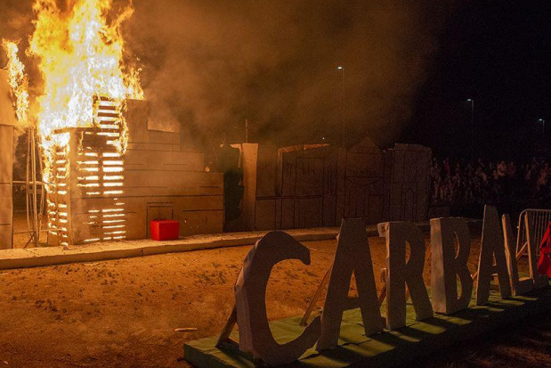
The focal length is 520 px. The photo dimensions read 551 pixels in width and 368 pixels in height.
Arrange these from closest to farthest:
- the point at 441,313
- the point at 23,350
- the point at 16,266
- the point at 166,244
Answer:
the point at 23,350
the point at 441,313
the point at 16,266
the point at 166,244

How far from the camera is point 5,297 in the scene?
702cm

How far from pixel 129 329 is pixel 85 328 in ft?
1.66

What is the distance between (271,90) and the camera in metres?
26.4

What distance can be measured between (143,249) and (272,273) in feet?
10.2

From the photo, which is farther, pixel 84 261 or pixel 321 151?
pixel 321 151

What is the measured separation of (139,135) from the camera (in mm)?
11601

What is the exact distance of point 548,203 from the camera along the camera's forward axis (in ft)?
68.3

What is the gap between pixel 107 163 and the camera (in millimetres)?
11030

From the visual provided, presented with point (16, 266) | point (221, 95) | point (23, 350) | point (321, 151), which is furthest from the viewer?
point (221, 95)

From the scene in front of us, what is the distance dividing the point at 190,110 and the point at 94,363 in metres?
15.6

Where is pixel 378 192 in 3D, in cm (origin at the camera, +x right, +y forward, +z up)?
(322, 1632, -29)

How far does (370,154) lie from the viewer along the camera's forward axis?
16023mm

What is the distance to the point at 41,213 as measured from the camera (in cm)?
1081

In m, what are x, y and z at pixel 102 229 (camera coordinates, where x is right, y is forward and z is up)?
(-3.78, 11.10, -0.99)

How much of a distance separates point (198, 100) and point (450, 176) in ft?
40.6

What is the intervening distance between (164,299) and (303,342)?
3231mm

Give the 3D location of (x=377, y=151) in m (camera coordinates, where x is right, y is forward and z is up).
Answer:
(3.16, 16.21, 0.98)

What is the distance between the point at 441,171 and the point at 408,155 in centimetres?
780

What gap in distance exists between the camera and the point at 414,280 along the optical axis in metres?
5.66

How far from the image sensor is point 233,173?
45.3 feet

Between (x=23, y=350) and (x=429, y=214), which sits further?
(x=429, y=214)
